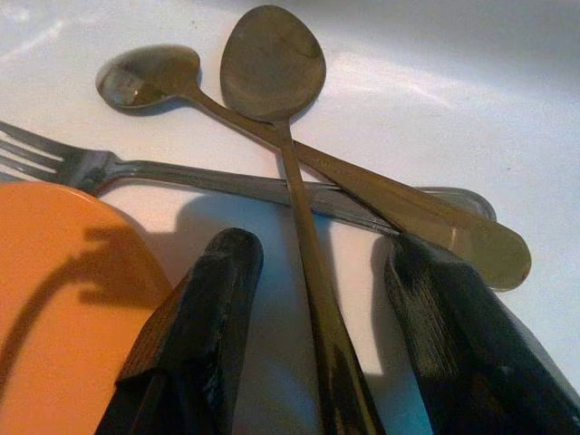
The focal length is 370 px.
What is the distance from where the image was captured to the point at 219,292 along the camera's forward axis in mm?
72

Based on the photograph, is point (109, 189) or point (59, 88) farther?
point (59, 88)

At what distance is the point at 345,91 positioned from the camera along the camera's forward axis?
5.33 inches

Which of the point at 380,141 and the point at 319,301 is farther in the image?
the point at 380,141

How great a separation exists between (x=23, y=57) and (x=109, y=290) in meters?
0.149

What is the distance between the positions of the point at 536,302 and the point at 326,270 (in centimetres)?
5.7

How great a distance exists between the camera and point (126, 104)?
0.147 metres

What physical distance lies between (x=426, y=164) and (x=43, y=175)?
138mm

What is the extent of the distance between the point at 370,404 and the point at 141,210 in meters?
0.094

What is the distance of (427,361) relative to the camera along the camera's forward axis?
0.077 meters

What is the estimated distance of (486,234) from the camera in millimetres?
109

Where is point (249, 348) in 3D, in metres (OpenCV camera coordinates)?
(-0.012, 0.035, 0.100)

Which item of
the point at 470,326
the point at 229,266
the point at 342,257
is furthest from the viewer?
the point at 342,257

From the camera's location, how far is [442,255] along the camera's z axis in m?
0.086

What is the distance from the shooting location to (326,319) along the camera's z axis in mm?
98

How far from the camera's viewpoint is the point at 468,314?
0.064m

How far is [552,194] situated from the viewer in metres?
0.111

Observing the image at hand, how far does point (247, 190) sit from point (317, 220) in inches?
0.98

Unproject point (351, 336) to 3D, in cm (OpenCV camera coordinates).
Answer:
(1.5, 3.2, 9.9)

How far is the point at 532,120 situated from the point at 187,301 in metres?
0.121

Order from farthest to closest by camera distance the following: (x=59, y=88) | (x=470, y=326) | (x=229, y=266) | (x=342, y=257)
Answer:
(x=59, y=88) → (x=342, y=257) → (x=229, y=266) → (x=470, y=326)

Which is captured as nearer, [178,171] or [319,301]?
[319,301]

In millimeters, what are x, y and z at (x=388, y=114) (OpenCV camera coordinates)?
(34, -36, 130)
